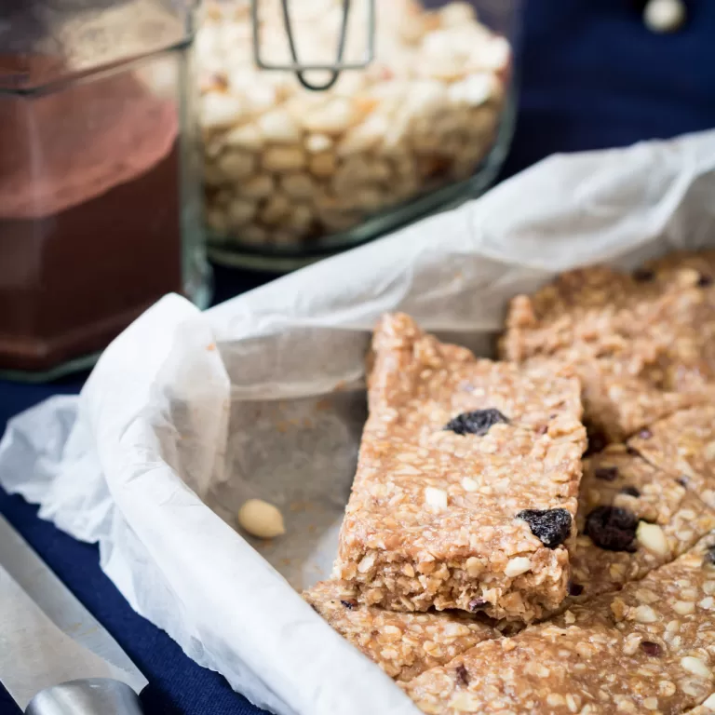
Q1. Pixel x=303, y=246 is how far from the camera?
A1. The depth is 43.8 centimetres.

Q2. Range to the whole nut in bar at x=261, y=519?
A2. About 35.3 centimetres from the camera.

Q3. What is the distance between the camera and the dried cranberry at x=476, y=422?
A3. About 35.3 centimetres.

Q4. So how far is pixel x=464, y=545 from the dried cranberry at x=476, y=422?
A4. approx 4.3 centimetres

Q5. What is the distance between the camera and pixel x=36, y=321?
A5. Depth: 39.3 centimetres.

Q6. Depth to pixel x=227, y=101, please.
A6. Roughly 42.1 centimetres.

